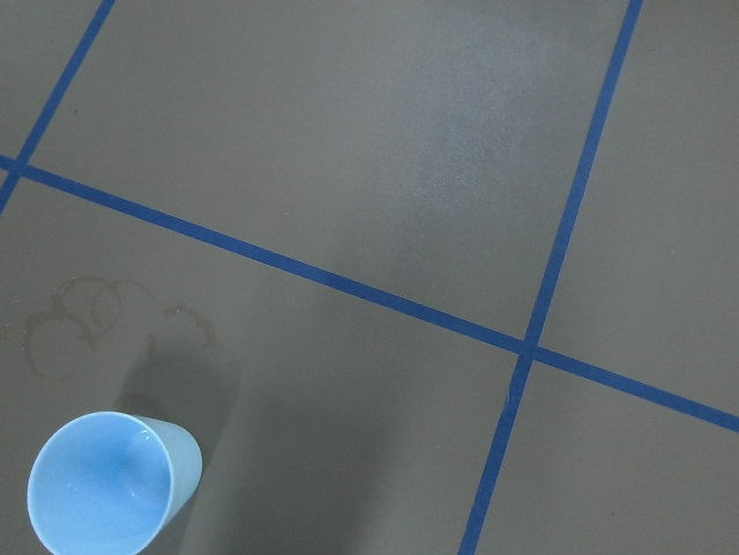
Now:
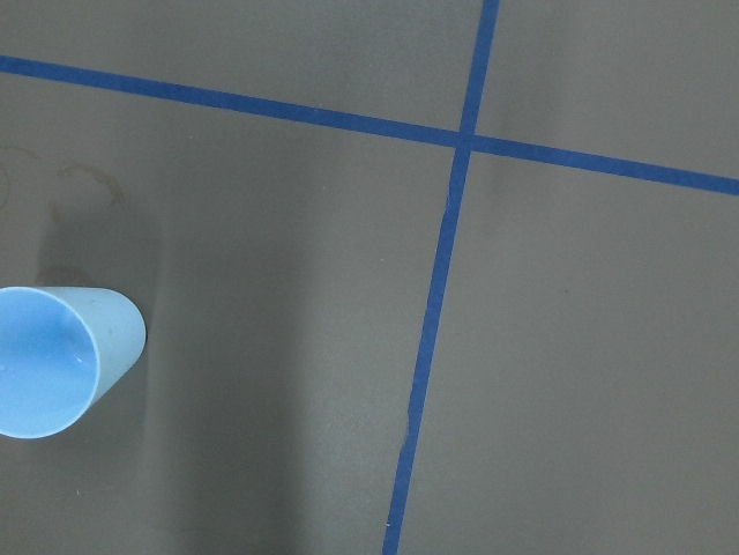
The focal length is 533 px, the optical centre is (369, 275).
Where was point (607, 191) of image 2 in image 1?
[656, 420]
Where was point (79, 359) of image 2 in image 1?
[133, 492]
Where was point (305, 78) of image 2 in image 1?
[396, 271]
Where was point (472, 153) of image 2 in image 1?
[534, 362]
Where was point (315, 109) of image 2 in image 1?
[401, 298]
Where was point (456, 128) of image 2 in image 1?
[522, 338]
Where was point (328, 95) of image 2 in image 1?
[414, 289]
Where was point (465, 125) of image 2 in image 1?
[530, 336]
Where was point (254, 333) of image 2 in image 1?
[302, 496]
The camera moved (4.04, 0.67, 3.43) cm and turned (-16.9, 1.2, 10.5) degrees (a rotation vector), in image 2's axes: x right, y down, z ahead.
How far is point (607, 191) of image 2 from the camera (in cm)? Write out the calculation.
In image 1: (656, 420)
Lens distortion: small
Corrected for the turn = (656, 420) rotated by (16.9, -1.2, -10.5) degrees = (643, 208)
Disparity in x = 643 − 607 = 36 px
Pixels from centre = 643 − 369 = 274 px
Depth = (focal length × move right − pixels from centre × move ahead) / disparity = (533 × 4.04 − 274 × 3.43) / 36 = (2153.32 − 939.82) / 36 = 1213.5 / 36 = 33.7 cm
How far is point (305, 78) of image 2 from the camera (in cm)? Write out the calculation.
In image 1: (396, 271)
Lens distortion: small
Corrected for the turn = (396, 271) rotated by (16.9, -1.2, -10.5) degrees = (370, 105)
Disparity in x = 370 − 305 = 65 px
Pixels from centre = 370 − 369 = 1 px
Depth = (focal length × move right − pixels from centre × move ahead) / disparity = (533 × 4.04 − 1 × 3.43) / 65 = (2153.32 − 3.43) / 65 = 2149.89 / 65 = 33.1 cm
